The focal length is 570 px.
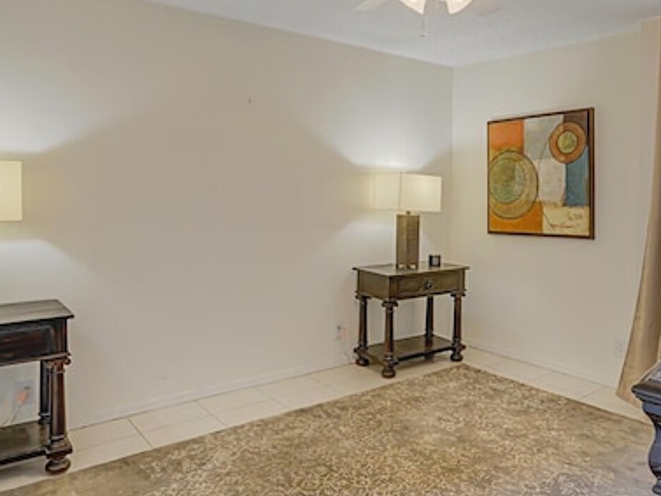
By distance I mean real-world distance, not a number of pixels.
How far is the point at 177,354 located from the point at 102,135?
1.38 metres

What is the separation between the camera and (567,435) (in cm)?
307

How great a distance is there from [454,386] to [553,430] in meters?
0.83

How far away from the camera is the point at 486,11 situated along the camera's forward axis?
2438 mm

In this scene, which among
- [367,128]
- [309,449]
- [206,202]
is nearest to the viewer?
[309,449]

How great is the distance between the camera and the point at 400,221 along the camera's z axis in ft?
14.1

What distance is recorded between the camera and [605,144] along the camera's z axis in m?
3.71

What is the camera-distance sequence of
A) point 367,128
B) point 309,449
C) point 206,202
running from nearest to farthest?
point 309,449
point 206,202
point 367,128

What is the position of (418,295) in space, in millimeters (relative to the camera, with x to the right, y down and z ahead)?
(649, 340, 4165)

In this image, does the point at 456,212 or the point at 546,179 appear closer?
the point at 546,179

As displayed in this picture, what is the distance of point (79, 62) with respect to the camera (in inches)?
127

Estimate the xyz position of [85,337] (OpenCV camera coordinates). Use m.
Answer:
(-1.34, 0.48, 3.37)

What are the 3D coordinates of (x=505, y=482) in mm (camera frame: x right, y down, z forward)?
(807, 1067, 2630)

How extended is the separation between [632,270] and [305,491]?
2.47 meters

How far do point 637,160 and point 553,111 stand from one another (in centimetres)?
78

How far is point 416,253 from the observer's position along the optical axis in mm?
4312

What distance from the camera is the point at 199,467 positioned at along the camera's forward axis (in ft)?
9.49

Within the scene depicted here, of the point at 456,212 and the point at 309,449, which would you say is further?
the point at 456,212

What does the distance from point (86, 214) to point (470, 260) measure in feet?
9.72

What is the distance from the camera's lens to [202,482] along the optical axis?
2.74 metres

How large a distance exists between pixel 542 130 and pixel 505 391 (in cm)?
190

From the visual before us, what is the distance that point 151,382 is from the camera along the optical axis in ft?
11.8

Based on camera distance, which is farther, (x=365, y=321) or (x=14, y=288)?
(x=365, y=321)
